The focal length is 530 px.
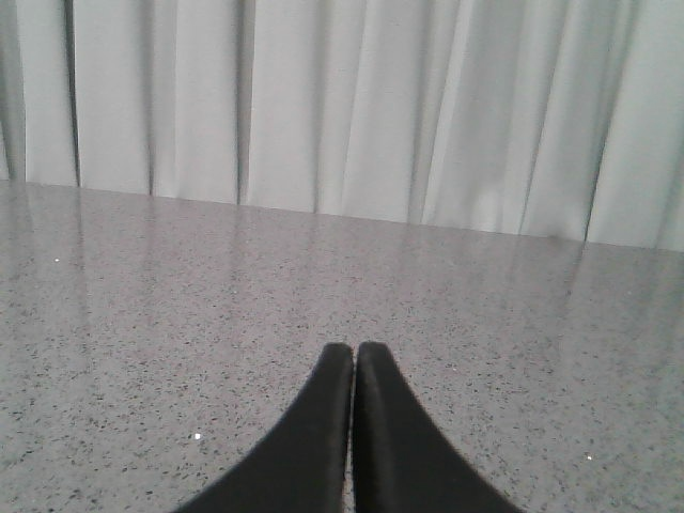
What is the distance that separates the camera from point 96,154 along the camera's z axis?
778 millimetres

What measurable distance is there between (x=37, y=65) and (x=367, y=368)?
81.8 centimetres

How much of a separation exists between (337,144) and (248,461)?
70.7cm

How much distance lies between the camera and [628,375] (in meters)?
0.402

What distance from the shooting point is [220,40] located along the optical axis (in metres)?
0.717

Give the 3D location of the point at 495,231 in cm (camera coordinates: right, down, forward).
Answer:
(23.9, -0.4, 77.0)

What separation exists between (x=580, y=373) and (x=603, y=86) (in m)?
0.475

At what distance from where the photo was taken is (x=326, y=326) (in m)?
0.434

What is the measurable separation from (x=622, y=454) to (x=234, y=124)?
610 mm

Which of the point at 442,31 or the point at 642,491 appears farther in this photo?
the point at 442,31

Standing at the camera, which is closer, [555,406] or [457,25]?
[555,406]

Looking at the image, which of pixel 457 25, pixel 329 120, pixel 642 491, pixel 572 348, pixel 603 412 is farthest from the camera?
pixel 329 120

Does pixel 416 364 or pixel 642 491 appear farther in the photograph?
pixel 416 364

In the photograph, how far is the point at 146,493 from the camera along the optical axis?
254 millimetres

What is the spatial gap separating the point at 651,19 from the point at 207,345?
67.9 centimetres

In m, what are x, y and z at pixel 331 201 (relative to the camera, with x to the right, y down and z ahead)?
(0.002, -0.048, 0.780)

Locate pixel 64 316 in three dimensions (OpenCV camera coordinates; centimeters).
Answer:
(-20.7, 6.5, 41.3)

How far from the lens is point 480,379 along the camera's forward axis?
37.7cm

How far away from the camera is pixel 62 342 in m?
0.376

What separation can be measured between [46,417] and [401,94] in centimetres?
57.8

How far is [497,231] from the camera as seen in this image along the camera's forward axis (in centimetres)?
77.2

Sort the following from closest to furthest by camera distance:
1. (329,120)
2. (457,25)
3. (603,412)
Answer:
(603,412), (457,25), (329,120)

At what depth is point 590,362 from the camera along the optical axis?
0.416m
